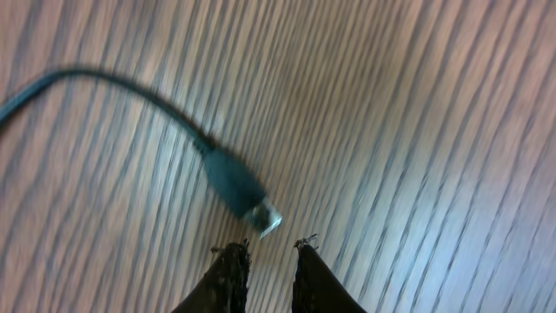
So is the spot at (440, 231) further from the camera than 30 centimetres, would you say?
No
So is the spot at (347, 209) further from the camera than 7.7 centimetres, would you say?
Yes
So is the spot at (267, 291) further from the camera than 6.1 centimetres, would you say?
Yes
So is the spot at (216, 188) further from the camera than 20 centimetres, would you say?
No
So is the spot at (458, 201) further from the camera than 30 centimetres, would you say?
No
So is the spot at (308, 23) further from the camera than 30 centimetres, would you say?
No
